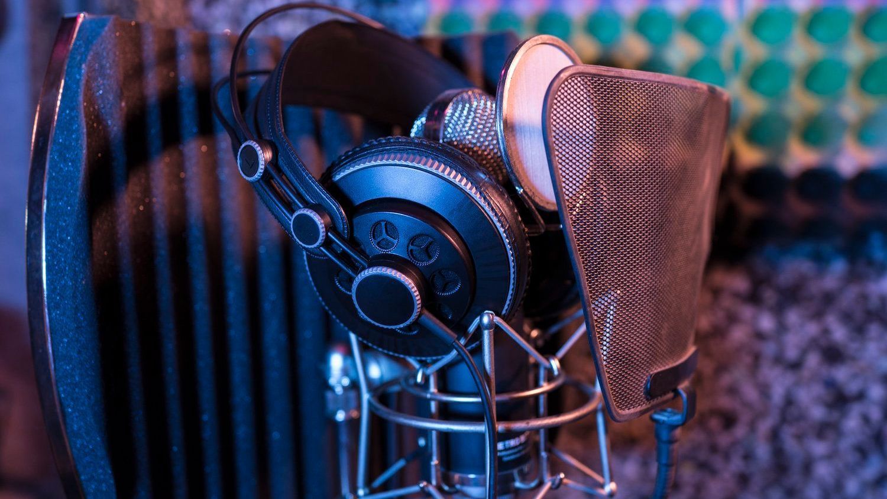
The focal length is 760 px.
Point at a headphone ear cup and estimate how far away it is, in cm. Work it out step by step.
Location: (427, 237)
Edge pixels: (352, 150), (507, 318)
Size in the image = √((507 − 352)² + (318 − 150)²) = 229 px
Actual size ≈ 10.5 cm
Distance = focal length × actual size / size in the image = 760 × 10.5 / 229 = 34.8 cm
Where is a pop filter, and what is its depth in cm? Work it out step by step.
Location: (635, 217)
Edge pixels: (630, 71), (646, 411)
Size in the image = √((646 − 630)² + (411 − 71)²) = 340 px
Actual size ≈ 16.2 cm
Distance = focal length × actual size / size in the image = 760 × 16.2 / 340 = 36.2 cm
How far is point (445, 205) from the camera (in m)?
0.348
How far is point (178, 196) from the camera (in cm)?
48.8
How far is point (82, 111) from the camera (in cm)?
42.2
